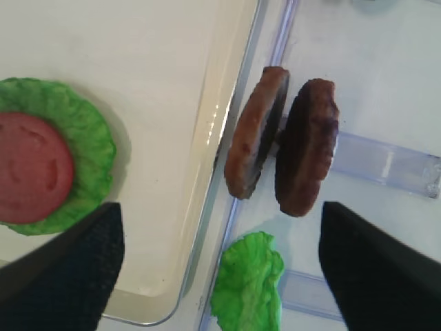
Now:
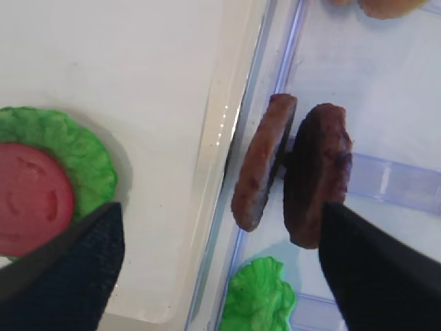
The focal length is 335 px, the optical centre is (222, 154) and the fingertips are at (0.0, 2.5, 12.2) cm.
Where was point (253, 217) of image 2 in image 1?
[244, 182]
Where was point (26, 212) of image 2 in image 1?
[27, 180]
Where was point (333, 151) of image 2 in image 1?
[321, 118]
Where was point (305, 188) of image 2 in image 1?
[295, 157]
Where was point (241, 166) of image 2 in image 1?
[234, 133]
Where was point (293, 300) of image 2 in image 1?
[282, 267]
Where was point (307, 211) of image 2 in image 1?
[296, 177]
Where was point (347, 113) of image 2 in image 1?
[336, 87]
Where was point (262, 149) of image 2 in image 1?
[253, 115]
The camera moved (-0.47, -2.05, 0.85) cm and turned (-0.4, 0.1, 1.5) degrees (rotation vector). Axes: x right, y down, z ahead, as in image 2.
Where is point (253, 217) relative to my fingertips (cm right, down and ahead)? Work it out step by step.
Match in image 1: (244, 182)
Lens distortion: small
Corrected for the turn = (244, 182) rotated by (0.4, -0.1, -1.5) degrees = (244, 179)
Parallax in y = 179 - 217 = -38 px
Pixels from centre = 179 - 154 = 25 px
Depth = (focal length * move down - pixels from centre * move ahead) / parallax = (335 * (-2.05) - 25 * 0.85) / (-38) = (-686.75 - 21.25) / (-38) = -708 / (-38) = 18.6 cm
Right of the camera = (x - centre x) * depth / focal length = (253 - 222) * 18.6 / 335 = 1.7 cm
Down from the camera = (y - centre y) * depth / focal length = (217 - 154) * 18.6 / 335 = 3.5 cm
From the fingertips = (right, down, depth) - fingertips = (1.7, 3.5, 18.6) - (0.0, 2.5, 12.2) = (1.7, 1.0, 6.4) cm
If I closed now, would that point be between the fingertips? no
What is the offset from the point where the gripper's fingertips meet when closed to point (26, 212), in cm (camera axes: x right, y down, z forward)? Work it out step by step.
Match in image 1: (27, 180)
Lens distortion: small
Corrected for the turn = (27, 180) rotated by (0.4, -0.1, -1.5) degrees = (27, 183)
Parallax in y = 183 - 212 = -29 px
Pixels from centre = 183 - 154 = 29 px
Depth = (focal length * move down - pixels from centre * move ahead) / parallax = (335 * (-2.05) - 29 * 0.85) / (-29) = (-686.75 - 24.65) / (-29) = -711.4 / (-29) = 24.5 cm
Right of the camera ≈ -14.1 cm
Down from the camera ≈ 4.2 cm
From the fingertips = (right, down, depth) - fingertips = (-14.1, 4.2, 24.5) - (0.0, 2.5, 12.2) = (-14.1, 1.7, 12.3) cm
If I closed now, would that point be between the fingertips? no
